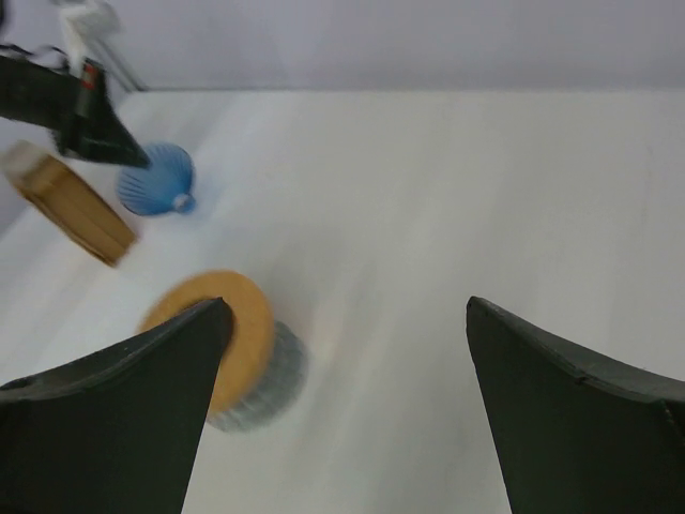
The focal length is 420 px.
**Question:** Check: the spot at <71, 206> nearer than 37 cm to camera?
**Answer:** no

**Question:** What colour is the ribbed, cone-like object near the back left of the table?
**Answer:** Blue

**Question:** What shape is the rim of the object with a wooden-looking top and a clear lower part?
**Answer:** Round, like a ring

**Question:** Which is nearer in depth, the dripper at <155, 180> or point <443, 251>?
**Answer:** point <443, 251>

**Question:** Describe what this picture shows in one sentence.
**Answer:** Two dark gripper fingers frame a white table, where a blue ribbed cone, a glassy object with a tan ring and a brown block-like object sit on the left, with another dark gripper behind.

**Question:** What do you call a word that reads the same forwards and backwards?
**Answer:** A palindrome

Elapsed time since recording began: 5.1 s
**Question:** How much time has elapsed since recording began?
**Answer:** 5.1 s

